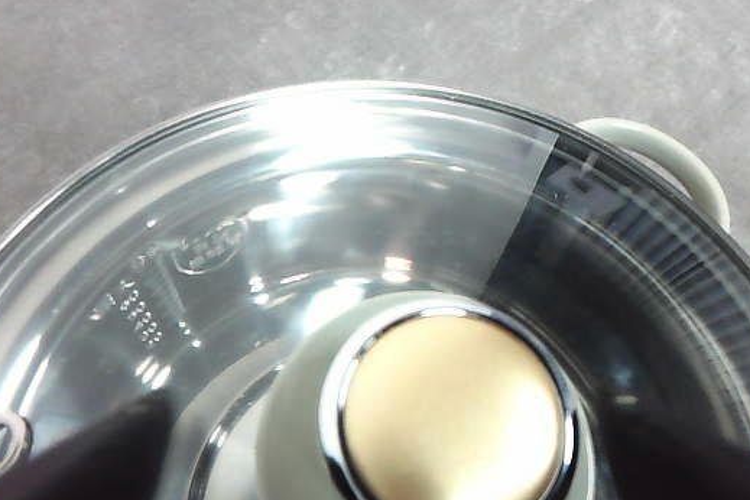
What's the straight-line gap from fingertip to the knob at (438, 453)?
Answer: Roughly 21 mm.
